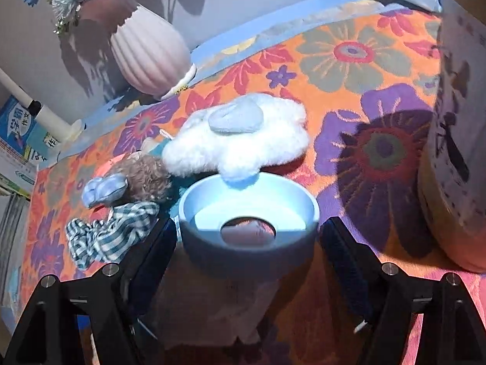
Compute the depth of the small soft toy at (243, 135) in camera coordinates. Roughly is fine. I'd estimate 13 centimetres.
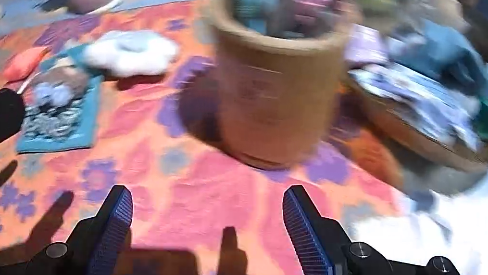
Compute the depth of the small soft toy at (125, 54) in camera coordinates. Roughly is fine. I'd estimate 28 centimetres.
